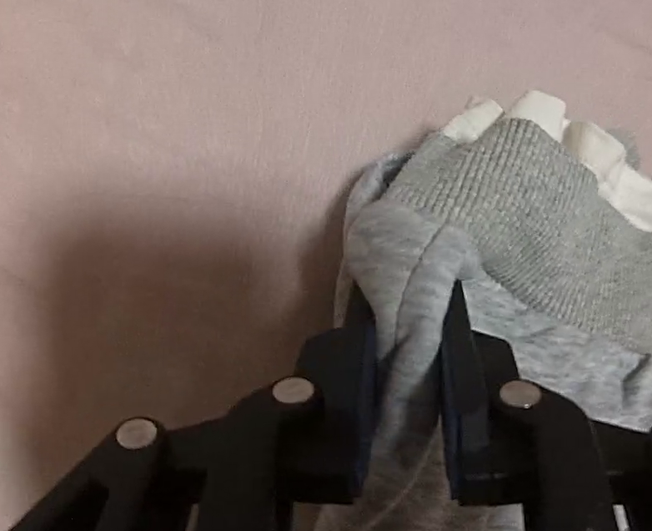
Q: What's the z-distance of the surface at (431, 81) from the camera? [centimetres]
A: It's about 18.4 centimetres away.
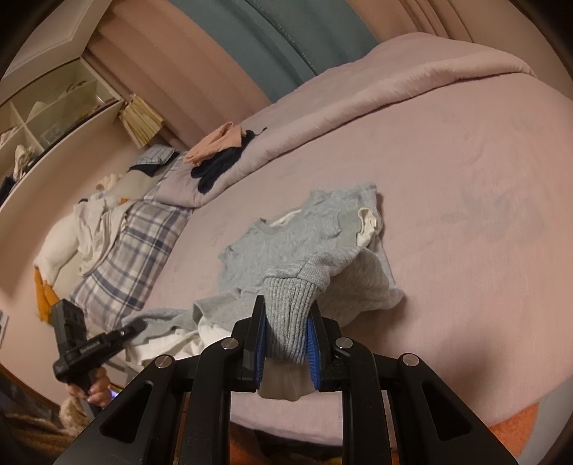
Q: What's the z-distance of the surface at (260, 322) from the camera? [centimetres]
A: It's about 9.3 centimetres away.
